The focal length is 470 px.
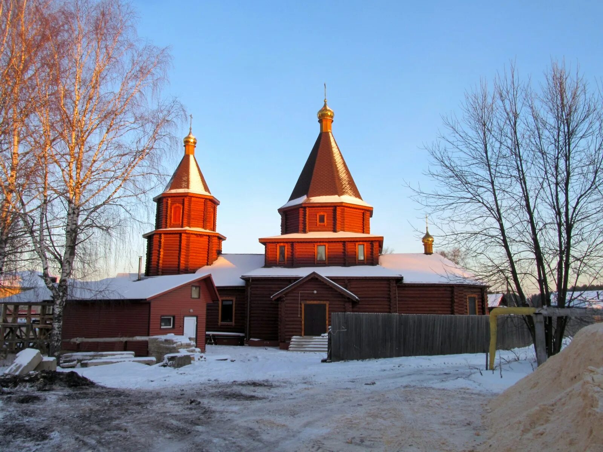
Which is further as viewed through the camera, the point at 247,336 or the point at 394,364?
the point at 247,336

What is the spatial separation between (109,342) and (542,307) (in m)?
17.3

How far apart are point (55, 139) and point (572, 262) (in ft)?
45.7

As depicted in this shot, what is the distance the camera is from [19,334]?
2092 centimetres

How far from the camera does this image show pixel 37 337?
1736 cm

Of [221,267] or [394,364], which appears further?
[221,267]

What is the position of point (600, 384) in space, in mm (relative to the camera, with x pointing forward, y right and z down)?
(4629, 2930, 1558)

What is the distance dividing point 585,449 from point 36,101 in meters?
13.5

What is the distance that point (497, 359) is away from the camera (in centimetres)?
1650

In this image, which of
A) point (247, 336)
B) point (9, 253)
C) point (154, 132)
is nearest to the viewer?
point (9, 253)

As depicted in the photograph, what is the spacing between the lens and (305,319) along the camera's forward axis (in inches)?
952

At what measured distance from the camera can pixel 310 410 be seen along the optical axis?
8289 mm

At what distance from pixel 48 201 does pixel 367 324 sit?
38.6 feet

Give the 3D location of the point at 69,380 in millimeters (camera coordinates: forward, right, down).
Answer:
(10688, -5263, 3513)

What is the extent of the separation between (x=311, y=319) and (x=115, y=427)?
1760cm

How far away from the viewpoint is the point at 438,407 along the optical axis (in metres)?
8.24

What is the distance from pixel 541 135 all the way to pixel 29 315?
17.7m

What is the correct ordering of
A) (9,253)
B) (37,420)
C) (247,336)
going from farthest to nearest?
(247,336) > (9,253) > (37,420)

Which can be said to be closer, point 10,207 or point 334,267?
point 10,207

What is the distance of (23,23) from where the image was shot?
12.1 meters

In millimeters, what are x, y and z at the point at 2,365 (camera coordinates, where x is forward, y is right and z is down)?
(15266, -9675, 4505)

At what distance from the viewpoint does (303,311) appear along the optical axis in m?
24.1

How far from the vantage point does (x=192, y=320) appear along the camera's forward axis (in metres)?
22.1
